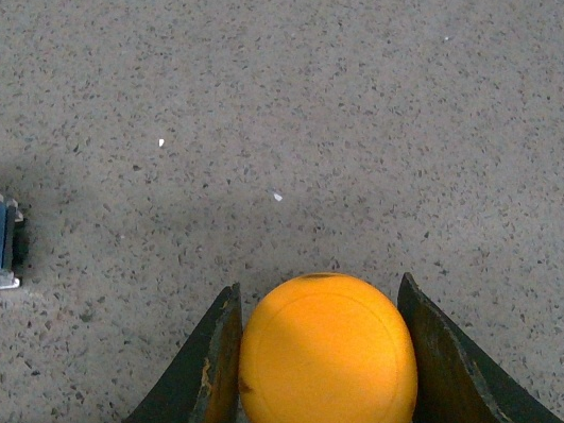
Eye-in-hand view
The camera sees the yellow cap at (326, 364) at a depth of 82 mm.
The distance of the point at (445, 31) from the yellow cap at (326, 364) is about 241 mm.
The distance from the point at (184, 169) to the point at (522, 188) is 164 mm.
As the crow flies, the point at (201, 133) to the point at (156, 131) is 20 mm.
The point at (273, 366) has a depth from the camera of 82 mm.
